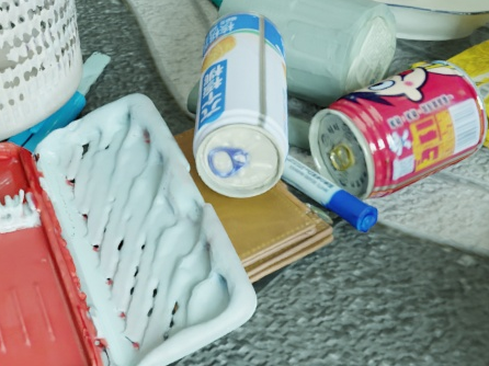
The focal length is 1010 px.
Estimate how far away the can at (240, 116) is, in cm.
60.2
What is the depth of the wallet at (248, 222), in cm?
58.9
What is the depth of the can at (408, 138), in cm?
61.9
